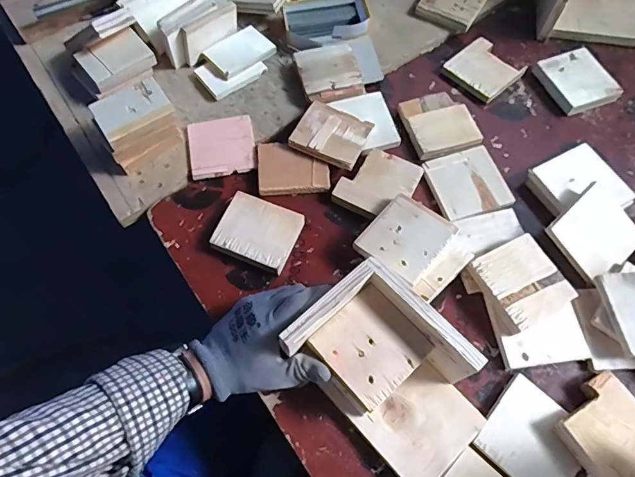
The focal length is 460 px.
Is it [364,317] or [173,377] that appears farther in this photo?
[364,317]

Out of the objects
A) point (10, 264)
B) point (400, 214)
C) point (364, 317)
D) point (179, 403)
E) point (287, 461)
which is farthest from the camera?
point (10, 264)

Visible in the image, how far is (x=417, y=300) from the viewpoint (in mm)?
438

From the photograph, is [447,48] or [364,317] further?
[447,48]

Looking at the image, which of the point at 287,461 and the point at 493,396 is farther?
the point at 287,461

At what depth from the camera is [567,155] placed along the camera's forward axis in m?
0.594

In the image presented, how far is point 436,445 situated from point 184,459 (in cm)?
32.8

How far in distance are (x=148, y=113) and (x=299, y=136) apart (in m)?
0.191

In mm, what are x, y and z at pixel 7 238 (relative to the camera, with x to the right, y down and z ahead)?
(-773, 1, 1097)

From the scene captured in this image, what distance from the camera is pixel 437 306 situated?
53.1cm

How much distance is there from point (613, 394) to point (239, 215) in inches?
17.45

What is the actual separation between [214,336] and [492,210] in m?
0.367

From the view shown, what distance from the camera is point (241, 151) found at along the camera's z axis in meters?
0.602

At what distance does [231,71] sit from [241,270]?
0.991 ft

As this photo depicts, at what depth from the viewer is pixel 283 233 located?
546 mm

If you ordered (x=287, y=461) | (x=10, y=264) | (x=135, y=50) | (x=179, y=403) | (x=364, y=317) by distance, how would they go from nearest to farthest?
(x=179, y=403)
(x=364, y=317)
(x=135, y=50)
(x=287, y=461)
(x=10, y=264)

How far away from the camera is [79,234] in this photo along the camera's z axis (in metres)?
1.149

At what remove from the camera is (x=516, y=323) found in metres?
0.495

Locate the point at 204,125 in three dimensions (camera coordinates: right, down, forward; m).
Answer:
(-0.157, -0.157, 0.624)

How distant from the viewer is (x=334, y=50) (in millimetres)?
666

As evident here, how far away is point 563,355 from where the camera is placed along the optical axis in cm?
50.3

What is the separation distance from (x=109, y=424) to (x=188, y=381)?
0.085 m

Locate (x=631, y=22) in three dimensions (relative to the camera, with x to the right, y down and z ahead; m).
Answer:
(0.466, -0.322, 0.703)
